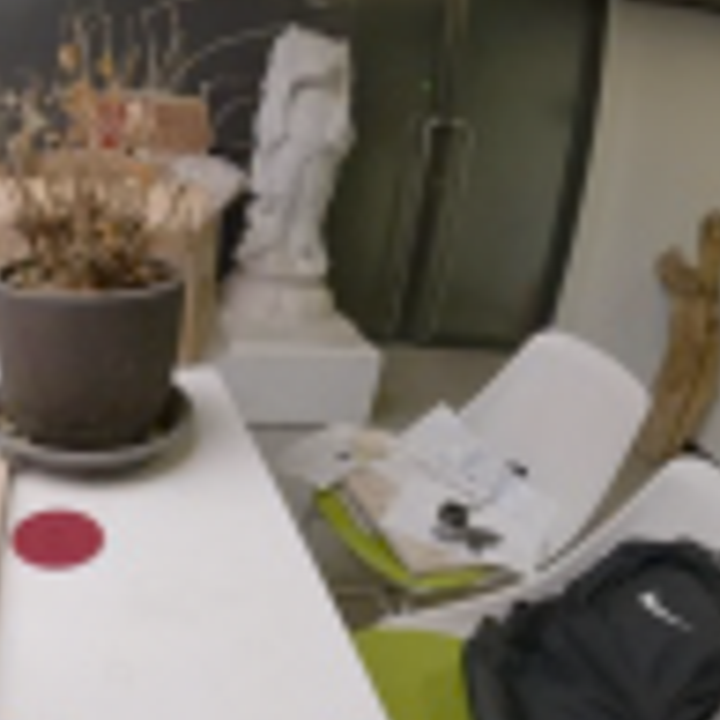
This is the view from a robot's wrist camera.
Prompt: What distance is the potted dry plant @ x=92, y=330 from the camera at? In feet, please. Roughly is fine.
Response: around 2 feet

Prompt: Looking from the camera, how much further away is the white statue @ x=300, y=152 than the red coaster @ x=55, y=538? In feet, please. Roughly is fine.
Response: around 6 feet

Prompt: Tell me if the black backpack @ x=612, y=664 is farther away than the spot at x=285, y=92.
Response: no

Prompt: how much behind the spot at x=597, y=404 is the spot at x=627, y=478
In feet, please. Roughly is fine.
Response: around 6 feet

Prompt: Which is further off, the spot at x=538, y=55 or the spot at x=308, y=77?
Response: the spot at x=538, y=55

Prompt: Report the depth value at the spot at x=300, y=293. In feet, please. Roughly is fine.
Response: around 8 feet

